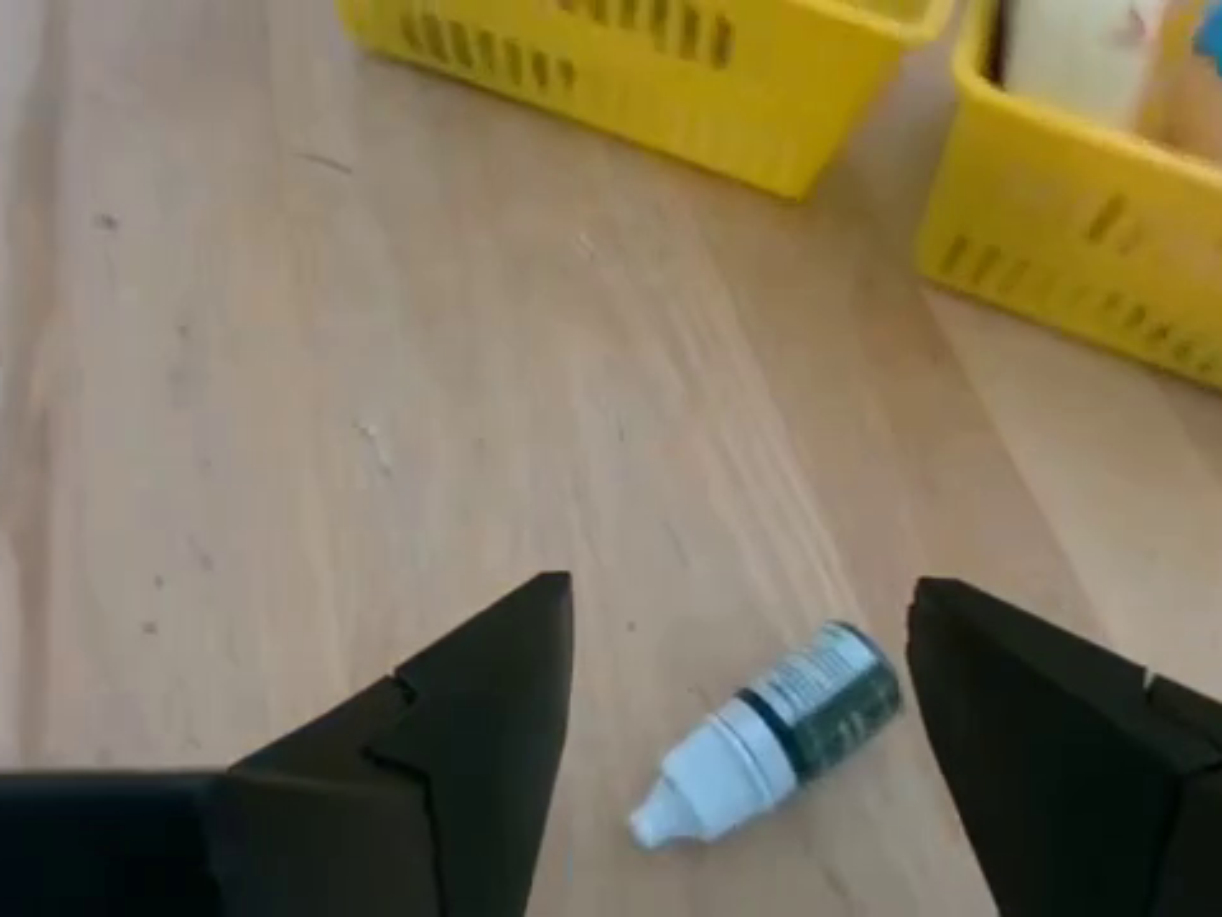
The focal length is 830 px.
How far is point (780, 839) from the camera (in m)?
0.14
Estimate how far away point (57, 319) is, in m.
0.16
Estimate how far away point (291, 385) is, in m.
0.16
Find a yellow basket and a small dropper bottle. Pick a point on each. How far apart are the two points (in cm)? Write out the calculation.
Yellow basket: pixel (731, 80), depth: about 17.4 cm
Small dropper bottle: pixel (815, 709), depth: about 12.8 cm
Gap across the image: about 11.9 cm
Depth gap = 17.4 - 12.8 = 4.6 cm
Straight-line distance = sqrt(gap across the image^2 + depth gap^2) = sqrt(11.9^2 + 4.6^2) = 12.8 cm
